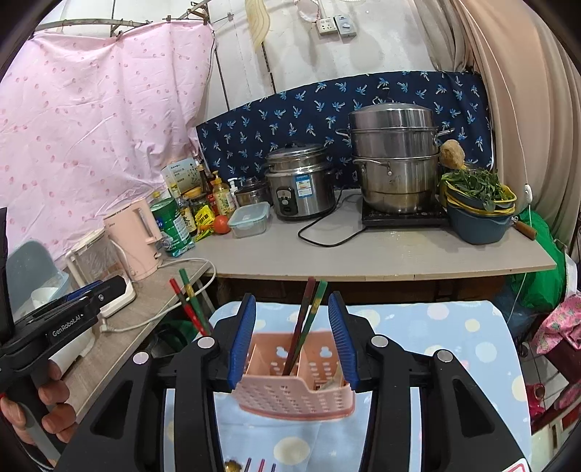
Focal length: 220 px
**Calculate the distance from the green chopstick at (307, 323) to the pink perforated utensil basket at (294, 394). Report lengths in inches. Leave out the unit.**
3.5

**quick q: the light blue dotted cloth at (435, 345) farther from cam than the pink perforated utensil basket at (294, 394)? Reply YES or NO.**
YES

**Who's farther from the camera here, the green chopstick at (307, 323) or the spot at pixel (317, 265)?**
spot at pixel (317, 265)

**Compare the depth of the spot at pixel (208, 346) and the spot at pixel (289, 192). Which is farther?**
spot at pixel (289, 192)

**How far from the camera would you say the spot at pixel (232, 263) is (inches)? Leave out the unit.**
26.4

